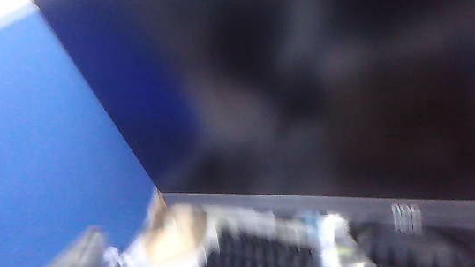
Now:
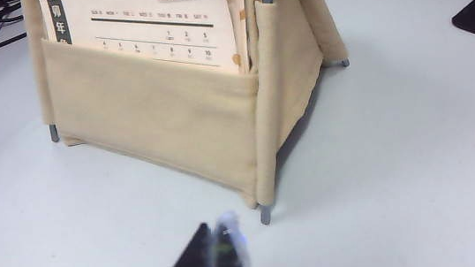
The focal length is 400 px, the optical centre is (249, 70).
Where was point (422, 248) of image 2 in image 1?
out of view
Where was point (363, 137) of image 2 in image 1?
out of view
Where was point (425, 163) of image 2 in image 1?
out of view
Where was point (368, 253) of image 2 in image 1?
out of view
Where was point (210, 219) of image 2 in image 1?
out of view
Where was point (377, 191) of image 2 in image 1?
out of view
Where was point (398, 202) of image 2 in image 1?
out of view
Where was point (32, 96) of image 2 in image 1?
out of view
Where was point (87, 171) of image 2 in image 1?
out of view
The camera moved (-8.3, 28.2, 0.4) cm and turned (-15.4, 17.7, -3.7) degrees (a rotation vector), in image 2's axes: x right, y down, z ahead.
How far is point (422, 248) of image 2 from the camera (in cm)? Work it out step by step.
Same point in image 1: out of view, so can't triangulate
Estimated depth ≈ 19.4 cm
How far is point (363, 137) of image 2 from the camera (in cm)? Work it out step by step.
Same point in image 1: out of view, so can't triangulate
Estimated depth ≈ 25.0 cm
